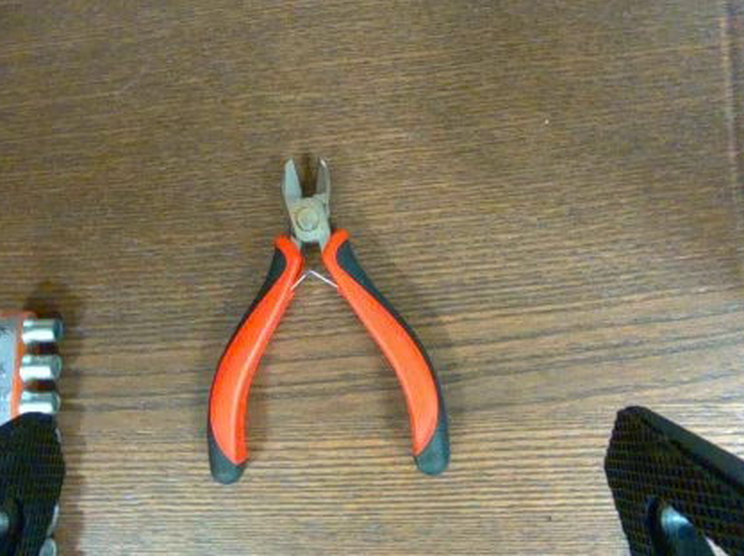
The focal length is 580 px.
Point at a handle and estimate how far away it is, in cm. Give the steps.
Pixel: (398, 343)
Edges: (339, 229), (447, 465)
Size in pixels = sqrt((447 - 339)**2 + (465 - 229)**2) = 260 px
True size ~ 8.0 cm
Distance = focal length * true size / size in pixels = 580 * 8.0 / 260 = 17.8 cm
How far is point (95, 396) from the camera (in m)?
0.20
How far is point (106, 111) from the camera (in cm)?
22.0
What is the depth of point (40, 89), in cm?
22.5
